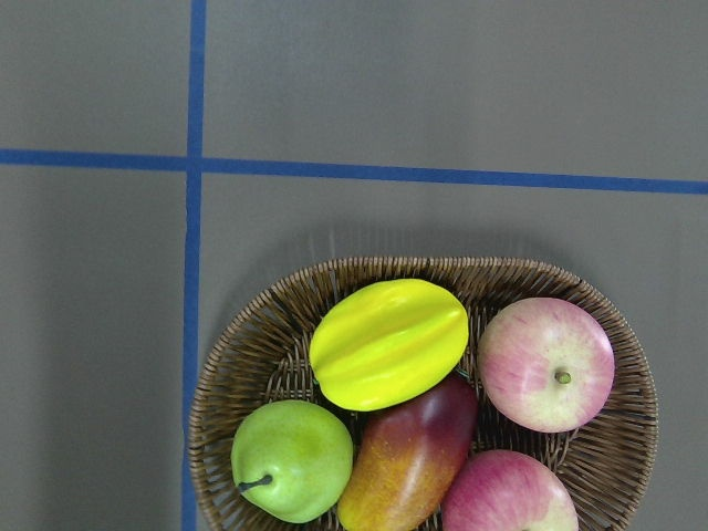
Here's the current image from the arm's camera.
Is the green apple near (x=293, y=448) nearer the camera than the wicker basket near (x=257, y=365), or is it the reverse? the green apple
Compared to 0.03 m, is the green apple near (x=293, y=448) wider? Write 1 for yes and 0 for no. 1
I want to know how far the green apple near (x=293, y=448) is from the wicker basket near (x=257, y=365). about 6.6 cm
